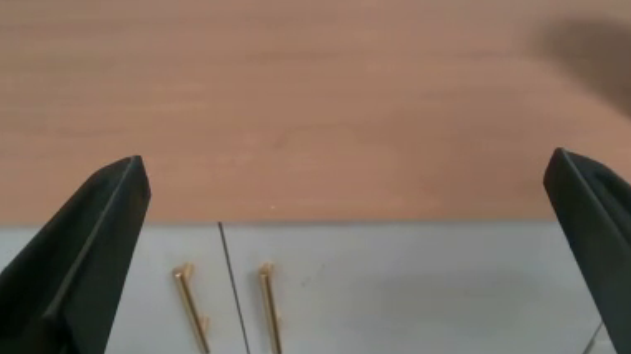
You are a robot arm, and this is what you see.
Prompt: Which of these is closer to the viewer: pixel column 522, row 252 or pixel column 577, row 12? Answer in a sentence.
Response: Between pixel column 577, row 12 and pixel column 522, row 252, the nearer to the camera turns out to be pixel column 522, row 252.

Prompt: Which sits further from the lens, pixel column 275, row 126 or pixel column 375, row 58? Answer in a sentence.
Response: Seen from the camera, of pixel column 375, row 58 and pixel column 275, row 126 the further one is pixel column 375, row 58.

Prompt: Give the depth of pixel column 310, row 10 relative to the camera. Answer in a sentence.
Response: As far as I can tell, pixel column 310, row 10 is 75.3 centimeters from the camera.

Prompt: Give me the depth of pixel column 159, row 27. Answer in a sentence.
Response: The depth of pixel column 159, row 27 is 72.5 centimeters.

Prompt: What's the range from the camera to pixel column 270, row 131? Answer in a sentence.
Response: Looking through the camera, pixel column 270, row 131 is about 53.7 centimeters away.

